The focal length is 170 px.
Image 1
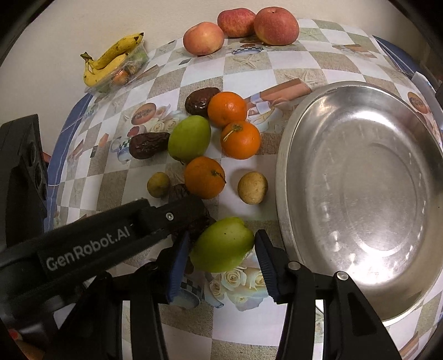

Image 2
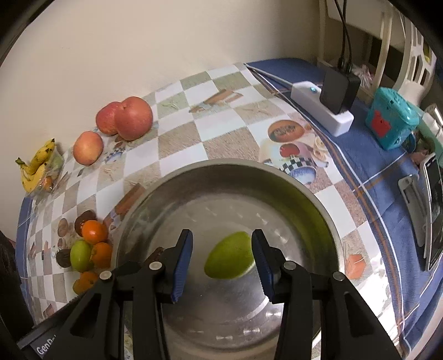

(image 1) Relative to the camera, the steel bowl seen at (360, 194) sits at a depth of 12 centimetres.
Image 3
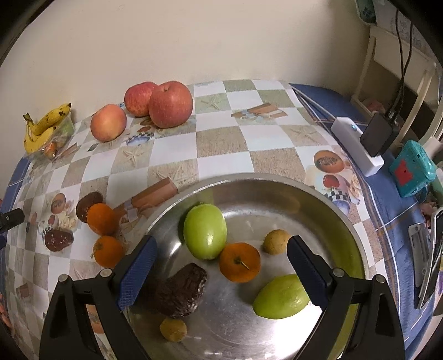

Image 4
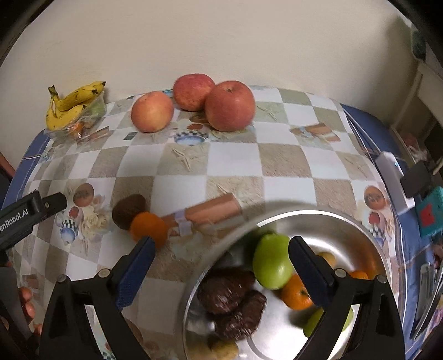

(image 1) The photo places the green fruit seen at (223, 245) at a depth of 11 centimetres.
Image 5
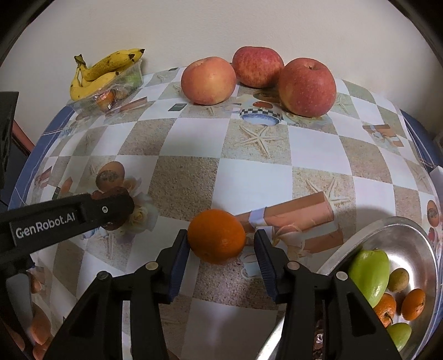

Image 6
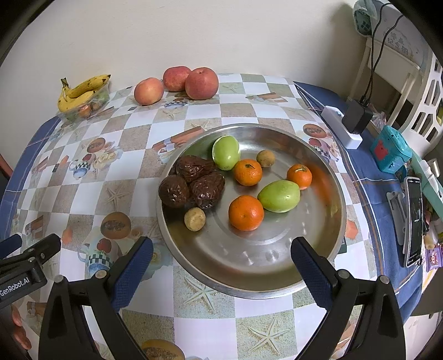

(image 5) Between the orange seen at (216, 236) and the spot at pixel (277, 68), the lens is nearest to the orange seen at (216, 236).
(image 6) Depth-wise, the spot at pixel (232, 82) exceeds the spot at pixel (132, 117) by 8 centimetres.
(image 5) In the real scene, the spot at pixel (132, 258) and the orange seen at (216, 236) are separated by 9 centimetres, point to point.
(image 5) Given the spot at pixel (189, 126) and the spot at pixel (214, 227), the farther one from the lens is the spot at pixel (189, 126).
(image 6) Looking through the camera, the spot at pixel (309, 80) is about 43 centimetres away.
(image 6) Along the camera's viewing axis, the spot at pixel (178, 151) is 22 centimetres out.
